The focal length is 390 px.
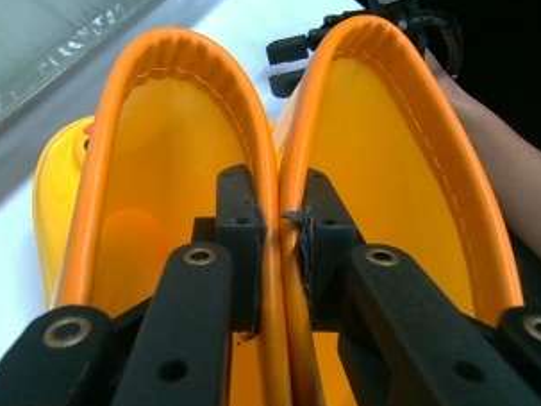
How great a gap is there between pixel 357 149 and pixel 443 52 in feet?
0.826

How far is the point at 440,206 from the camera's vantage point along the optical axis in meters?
0.186

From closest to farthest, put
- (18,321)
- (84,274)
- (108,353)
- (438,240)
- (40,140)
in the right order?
(108,353) → (84,274) → (438,240) → (18,321) → (40,140)

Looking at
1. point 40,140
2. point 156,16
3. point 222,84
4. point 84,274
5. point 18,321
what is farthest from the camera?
point 156,16

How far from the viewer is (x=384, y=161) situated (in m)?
0.191

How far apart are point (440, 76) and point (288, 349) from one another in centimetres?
36.6

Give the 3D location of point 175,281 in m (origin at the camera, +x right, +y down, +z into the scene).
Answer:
(-0.017, 0.014, 0.068)

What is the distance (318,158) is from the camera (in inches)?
7.14

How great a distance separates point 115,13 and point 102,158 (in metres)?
0.319

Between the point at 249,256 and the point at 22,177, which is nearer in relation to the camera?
the point at 249,256

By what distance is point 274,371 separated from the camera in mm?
81

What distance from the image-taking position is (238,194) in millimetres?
98

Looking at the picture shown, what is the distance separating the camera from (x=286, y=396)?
0.260 ft

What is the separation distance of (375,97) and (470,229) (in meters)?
0.073

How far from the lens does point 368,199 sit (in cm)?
19.1

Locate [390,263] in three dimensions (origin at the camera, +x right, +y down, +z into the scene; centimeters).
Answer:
(2.3, 1.2, 7.7)

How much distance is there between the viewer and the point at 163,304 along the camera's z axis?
0.062 m

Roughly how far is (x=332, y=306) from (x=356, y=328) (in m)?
0.010

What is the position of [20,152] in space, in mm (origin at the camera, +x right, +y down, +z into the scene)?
(-191, -38, 283)

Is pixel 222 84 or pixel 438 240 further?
pixel 438 240

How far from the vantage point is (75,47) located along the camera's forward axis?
324 millimetres

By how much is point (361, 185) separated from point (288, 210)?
0.102m

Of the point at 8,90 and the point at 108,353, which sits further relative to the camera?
the point at 8,90
